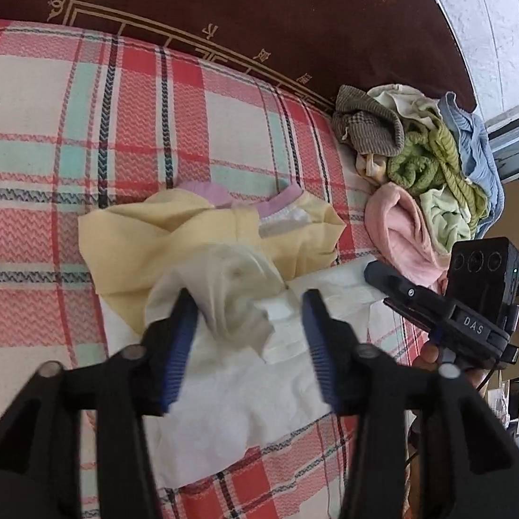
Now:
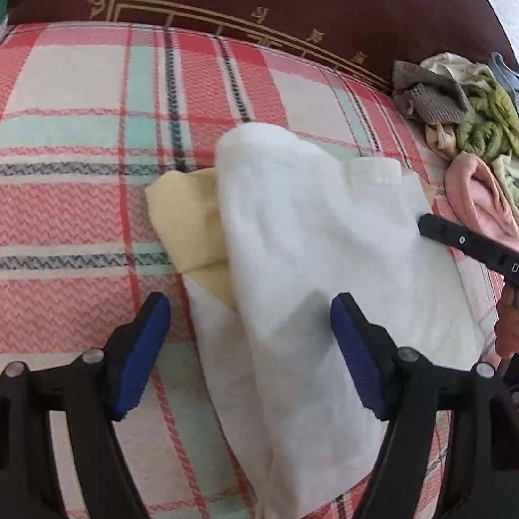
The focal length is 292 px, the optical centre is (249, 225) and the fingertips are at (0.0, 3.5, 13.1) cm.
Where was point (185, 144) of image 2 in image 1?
[110, 174]
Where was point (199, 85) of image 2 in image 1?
[132, 110]
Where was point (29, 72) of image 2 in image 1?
out of view
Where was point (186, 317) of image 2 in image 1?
[98, 325]
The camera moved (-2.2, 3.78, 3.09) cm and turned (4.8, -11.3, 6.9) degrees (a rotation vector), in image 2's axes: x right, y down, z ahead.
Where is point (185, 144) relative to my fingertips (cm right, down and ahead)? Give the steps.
In image 1: (110, 174)
Lens distortion: large, but it has little effect on this depth
Without the rotation = (110, 174) rotated by (-4.8, 11.3, -6.9) degrees = (173, 214)
Disparity in y = 214 − 144 = 70 px
Pixels from centre = 214 − 225 = -11 px
Depth = (focal length × move down − pixels from centre × move ahead) ÷ disparity = (292 × 3.78 − (-11) × 3.09) ÷ 70 = (1103.76 − (-33.99)) ÷ 70 = 1137.75 ÷ 70 = 16.3 cm
Right of the camera ≈ -3.7 cm
Down from the camera ≈ -4.8 cm
From the fingertips = (right, down, depth) − fingertips = (-3.7, -4.8, 16.3) − (0.0, 3.5, 13.1) = (-3.7, -8.3, 3.2) cm
Would the fingertips close on that exact spot? no
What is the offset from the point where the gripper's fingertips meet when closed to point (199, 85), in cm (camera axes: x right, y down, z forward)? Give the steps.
In image 1: (132, 110)
Lens distortion: large, but it has little effect on this depth
Without the rotation = (132, 110) rotated by (-4.8, 11.3, -6.9) degrees = (186, 153)
Disparity in y = 153 − 85 = 68 px
Pixels from centre = 153 − 225 = -72 px
Depth = (focal length × move down − pixels from centre × move ahead) ÷ disparity = (292 × 3.78 − (-72) × 3.09) ÷ 68 = (1103.76 − (-222.48)) ÷ 68 = 1326.24 ÷ 68 = 19.5 cm
Right of the camera ≈ -3.7 cm
Down from the camera ≈ -10.4 cm
From the fingertips = (right, down, depth) − fingertips = (-3.7, -10.4, 19.5) − (0.0, 3.5, 13.1) = (-3.7, -13.9, 6.4) cm
Would the fingertips close on that exact spot? no
